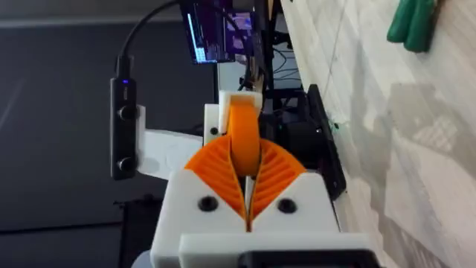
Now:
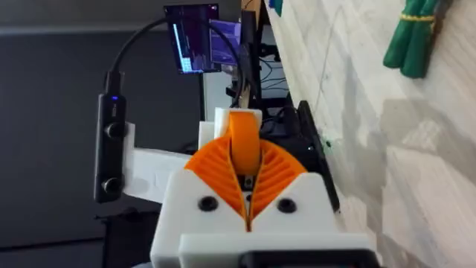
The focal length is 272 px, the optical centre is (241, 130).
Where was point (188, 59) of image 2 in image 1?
[202, 49]
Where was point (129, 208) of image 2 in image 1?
[146, 195]
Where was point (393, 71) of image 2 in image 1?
[396, 45]
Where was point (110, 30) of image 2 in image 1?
[126, 21]
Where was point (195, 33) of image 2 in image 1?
[209, 23]
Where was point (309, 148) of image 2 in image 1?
[317, 130]
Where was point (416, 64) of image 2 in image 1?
[419, 38]
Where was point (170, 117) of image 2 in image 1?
[185, 107]
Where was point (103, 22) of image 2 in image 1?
[120, 13]
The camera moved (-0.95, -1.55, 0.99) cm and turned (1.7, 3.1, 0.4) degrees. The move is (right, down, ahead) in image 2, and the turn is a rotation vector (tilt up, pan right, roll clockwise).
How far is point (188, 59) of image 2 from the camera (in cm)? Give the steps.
Match in image 1: (202, 49)
Lens distortion: small
Without the rotation = (202, 49) rotated by (-1.7, -3.1, -0.4) degrees = (187, 57)
Shift in y = 57 - 59 = -2 px, too small to triangulate
Estimated depth ≈ 205.9 cm
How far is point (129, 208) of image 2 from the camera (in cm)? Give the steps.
Match in image 1: (146, 195)
Lens distortion: small
Without the rotation = (146, 195) rotated by (-1.7, -3.1, -0.4) degrees = (129, 206)
Shift in y = 206 - 208 = -2 px, too small to triangulate
Estimated depth ≈ 172.9 cm
